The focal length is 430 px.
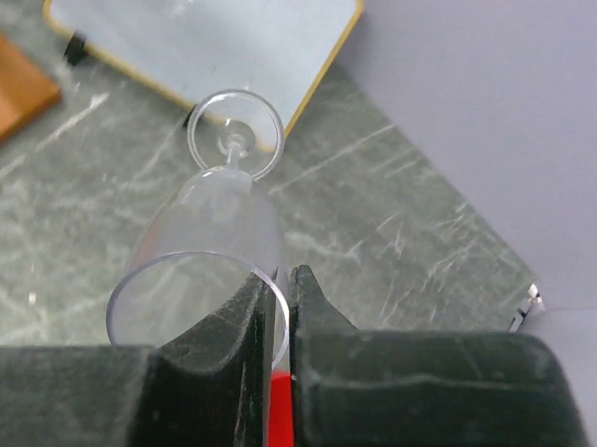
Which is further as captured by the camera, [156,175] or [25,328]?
[156,175]

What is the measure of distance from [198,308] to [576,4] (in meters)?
0.420

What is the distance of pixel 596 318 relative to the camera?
0.576 m

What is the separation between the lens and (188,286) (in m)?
0.168

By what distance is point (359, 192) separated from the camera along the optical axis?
584mm

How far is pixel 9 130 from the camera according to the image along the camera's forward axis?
44.4 centimetres

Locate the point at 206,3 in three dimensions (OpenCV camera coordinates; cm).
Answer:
(-10.1, -24.2, 47.0)

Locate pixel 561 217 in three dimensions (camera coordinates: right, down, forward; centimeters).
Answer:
(33.7, -0.8, 54.5)

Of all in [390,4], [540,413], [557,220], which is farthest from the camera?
[557,220]

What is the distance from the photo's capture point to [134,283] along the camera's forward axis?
147 millimetres

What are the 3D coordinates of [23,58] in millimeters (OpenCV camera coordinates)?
(-295, -177, 459)

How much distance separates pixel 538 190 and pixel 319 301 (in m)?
0.532

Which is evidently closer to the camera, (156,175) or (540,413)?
(540,413)

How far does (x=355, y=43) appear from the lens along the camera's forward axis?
1.862 feet

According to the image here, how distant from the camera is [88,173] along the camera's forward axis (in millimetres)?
475

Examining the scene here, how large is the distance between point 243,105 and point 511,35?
30.6 centimetres

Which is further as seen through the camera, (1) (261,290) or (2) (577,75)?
(2) (577,75)

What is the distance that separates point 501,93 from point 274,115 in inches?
12.34

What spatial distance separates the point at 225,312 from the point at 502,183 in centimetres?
56.4

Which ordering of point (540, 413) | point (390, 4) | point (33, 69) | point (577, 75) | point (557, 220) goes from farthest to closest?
point (557, 220)
point (390, 4)
point (33, 69)
point (577, 75)
point (540, 413)

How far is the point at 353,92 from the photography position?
2.016ft

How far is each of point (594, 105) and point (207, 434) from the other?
20.19 inches

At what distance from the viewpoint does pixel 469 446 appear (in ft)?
0.097
